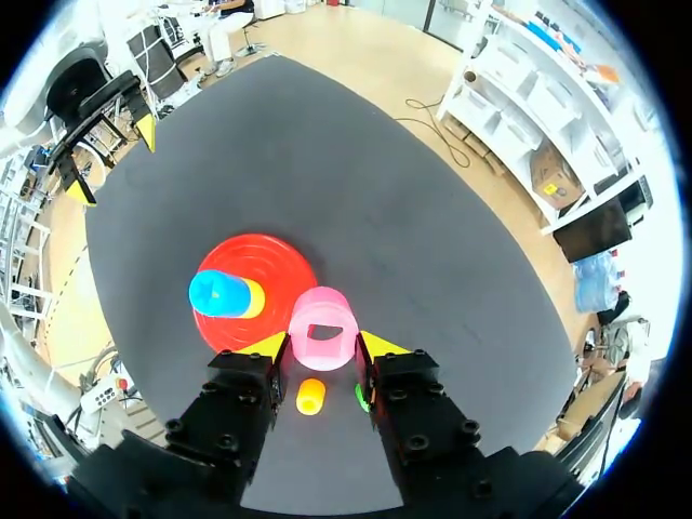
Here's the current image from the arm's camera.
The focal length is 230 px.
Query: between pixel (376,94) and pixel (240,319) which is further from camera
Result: pixel (376,94)
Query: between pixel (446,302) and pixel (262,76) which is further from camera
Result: pixel (262,76)
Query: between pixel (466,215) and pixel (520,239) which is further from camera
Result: pixel (520,239)
